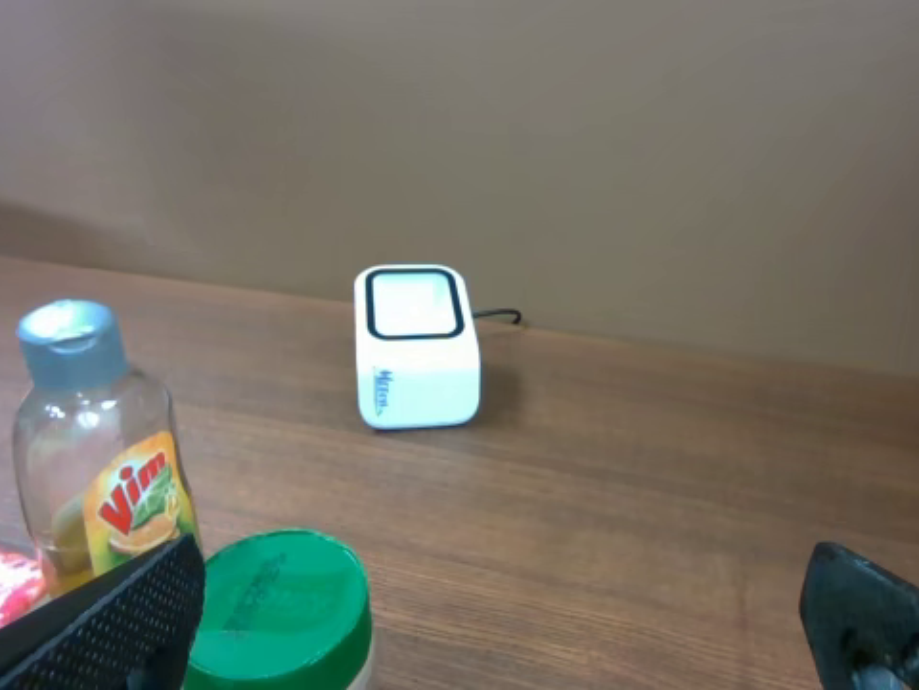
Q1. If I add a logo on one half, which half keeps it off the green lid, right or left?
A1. right

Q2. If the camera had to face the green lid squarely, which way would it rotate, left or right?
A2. left

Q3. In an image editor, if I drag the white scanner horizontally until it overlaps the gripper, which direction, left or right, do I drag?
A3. right

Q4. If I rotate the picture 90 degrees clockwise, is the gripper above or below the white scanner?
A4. below

